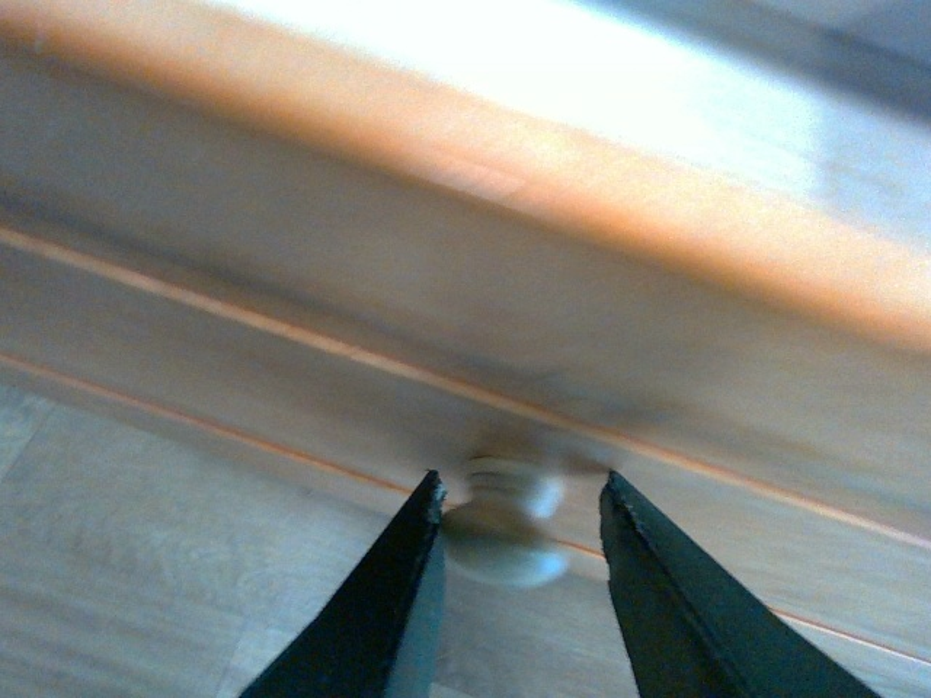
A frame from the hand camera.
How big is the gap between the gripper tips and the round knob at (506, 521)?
~1.5 centimeters
